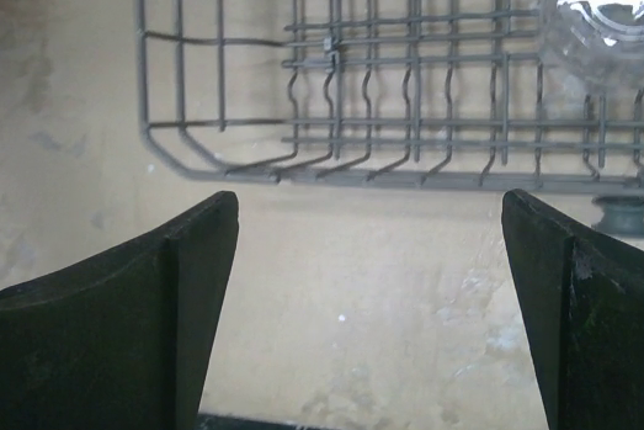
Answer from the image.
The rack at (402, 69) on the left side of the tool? No
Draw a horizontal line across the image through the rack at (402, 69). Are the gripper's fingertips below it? Yes
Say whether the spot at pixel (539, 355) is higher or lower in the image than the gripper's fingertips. Lower
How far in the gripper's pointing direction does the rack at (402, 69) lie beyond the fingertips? Roughly 7.0 in
